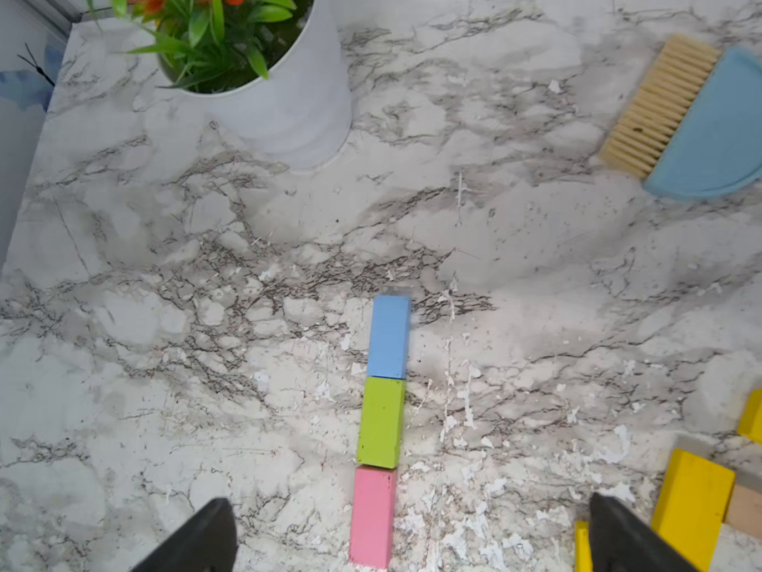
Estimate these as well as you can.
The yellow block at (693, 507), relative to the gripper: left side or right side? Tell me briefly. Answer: My answer: right.
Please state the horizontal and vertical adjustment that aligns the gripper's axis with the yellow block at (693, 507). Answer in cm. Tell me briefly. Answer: The gripper should go 18.0 centimetres right and 11.8 centimetres down.
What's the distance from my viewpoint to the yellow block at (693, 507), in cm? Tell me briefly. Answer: Its depth is about 23.1 centimetres.
